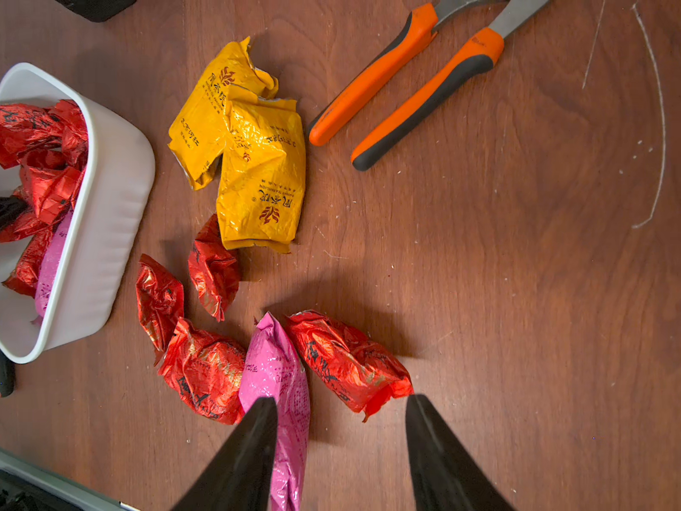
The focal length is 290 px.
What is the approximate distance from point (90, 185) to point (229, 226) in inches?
5.43

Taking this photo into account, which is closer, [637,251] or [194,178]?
[637,251]

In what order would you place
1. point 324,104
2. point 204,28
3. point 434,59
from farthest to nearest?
1. point 204,28
2. point 324,104
3. point 434,59

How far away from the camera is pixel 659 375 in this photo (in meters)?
0.153

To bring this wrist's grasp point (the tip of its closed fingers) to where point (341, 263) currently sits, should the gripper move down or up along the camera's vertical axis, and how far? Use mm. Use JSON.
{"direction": "up", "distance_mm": 44}

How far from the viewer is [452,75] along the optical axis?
0.172 metres

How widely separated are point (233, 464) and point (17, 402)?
55.5 centimetres

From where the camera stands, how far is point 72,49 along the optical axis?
331 millimetres

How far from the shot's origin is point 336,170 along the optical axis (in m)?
0.218

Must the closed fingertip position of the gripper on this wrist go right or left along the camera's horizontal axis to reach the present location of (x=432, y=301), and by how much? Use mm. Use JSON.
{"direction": "right", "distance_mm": 61}

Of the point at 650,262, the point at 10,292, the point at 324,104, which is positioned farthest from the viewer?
the point at 10,292

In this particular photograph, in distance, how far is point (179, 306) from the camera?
0.267 meters

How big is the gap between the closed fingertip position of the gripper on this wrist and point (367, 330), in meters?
0.118

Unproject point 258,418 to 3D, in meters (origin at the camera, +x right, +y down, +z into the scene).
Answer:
(-0.023, 0.043, 0.083)

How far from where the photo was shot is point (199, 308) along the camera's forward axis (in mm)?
273

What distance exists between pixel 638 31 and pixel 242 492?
10.26 inches

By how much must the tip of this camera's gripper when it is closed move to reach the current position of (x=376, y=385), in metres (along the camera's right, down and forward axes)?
(0.021, 0.026, 0.084)

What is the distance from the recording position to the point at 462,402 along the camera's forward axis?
189 mm

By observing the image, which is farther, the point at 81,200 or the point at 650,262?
the point at 81,200

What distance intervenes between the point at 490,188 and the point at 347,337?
128 millimetres

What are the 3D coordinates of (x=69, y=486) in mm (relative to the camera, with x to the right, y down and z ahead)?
(-337, 268, 363)

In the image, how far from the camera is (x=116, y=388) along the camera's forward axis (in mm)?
323

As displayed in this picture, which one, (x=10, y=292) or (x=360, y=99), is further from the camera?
(x=10, y=292)

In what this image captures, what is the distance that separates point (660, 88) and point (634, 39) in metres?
0.029

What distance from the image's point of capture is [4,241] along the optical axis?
1.004 feet

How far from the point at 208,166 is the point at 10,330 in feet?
0.916

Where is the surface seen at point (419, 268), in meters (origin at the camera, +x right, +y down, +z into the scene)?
(0.054, 0.009, 0.197)
